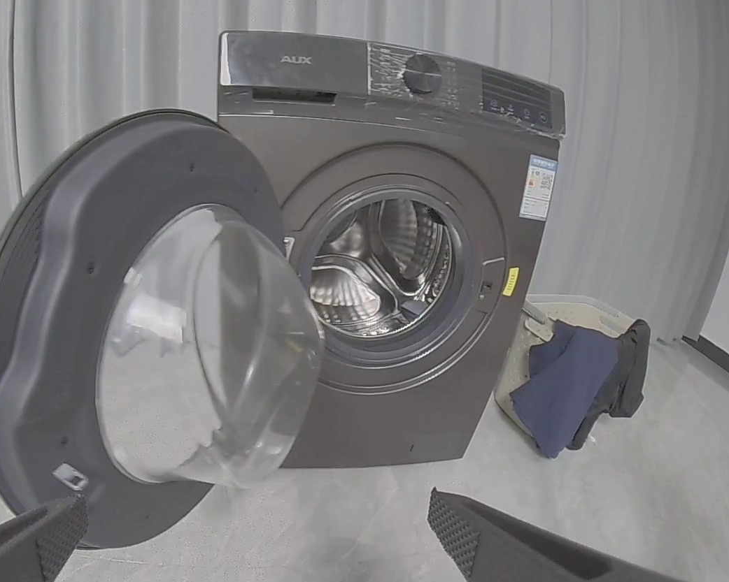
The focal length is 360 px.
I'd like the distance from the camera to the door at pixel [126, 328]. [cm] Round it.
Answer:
around 22 cm
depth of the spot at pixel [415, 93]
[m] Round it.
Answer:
around 0.53 m
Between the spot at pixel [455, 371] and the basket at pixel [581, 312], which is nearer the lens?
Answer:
the spot at pixel [455, 371]
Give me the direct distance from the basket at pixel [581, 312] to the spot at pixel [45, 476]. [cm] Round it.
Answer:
around 142 cm
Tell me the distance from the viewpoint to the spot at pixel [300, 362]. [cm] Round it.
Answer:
around 40 cm
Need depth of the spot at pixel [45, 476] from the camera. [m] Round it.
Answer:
around 0.16 m
